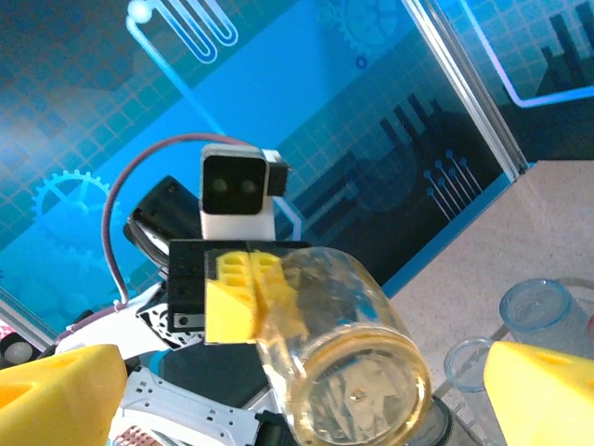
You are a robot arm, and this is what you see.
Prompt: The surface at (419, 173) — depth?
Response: 85.4 cm or so.

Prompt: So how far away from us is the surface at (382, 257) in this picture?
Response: Looks like 86.9 cm.

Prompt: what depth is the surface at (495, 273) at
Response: Roughly 65.4 cm.

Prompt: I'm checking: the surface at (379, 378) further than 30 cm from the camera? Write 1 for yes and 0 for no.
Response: 0

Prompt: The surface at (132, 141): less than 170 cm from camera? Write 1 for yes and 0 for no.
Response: 1

